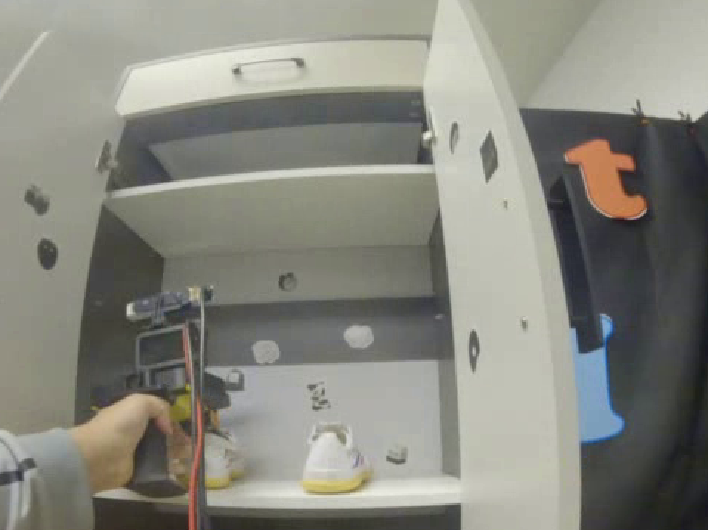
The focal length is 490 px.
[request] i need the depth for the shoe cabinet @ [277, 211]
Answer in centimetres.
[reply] 74.0 centimetres
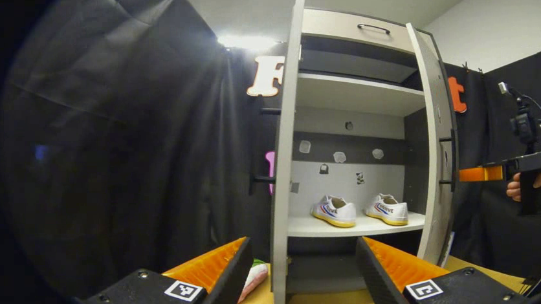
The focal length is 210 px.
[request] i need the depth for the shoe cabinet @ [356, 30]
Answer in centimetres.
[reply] 50.0 centimetres
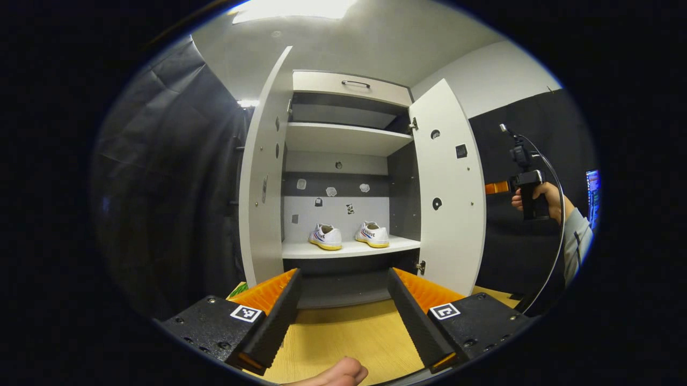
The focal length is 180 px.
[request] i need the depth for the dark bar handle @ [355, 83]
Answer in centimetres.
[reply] 54.3 centimetres
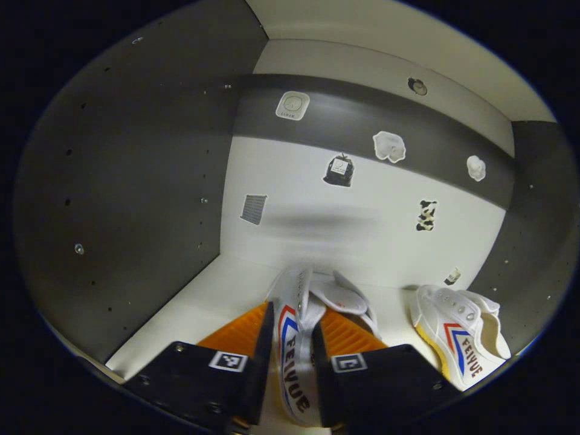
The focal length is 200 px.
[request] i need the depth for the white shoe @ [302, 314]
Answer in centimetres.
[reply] 11.5 centimetres
